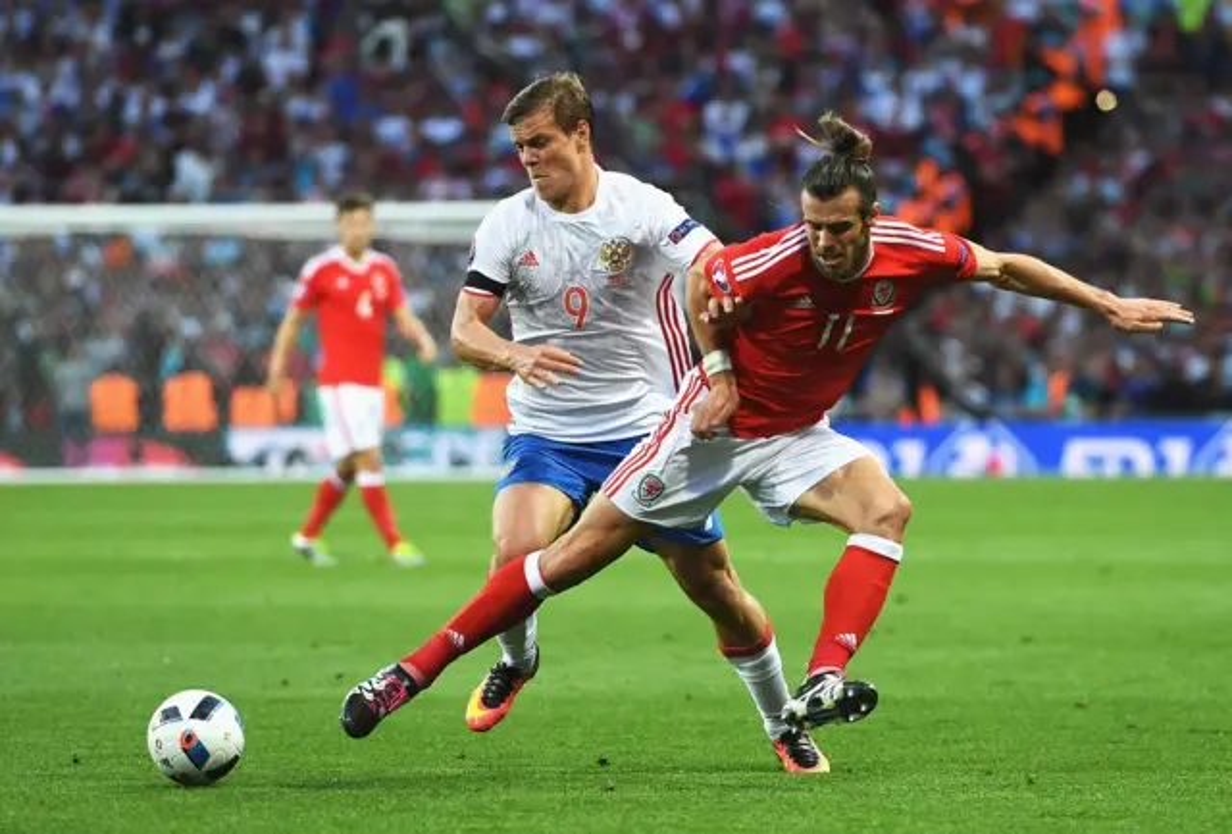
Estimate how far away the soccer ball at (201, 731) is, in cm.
1228.1
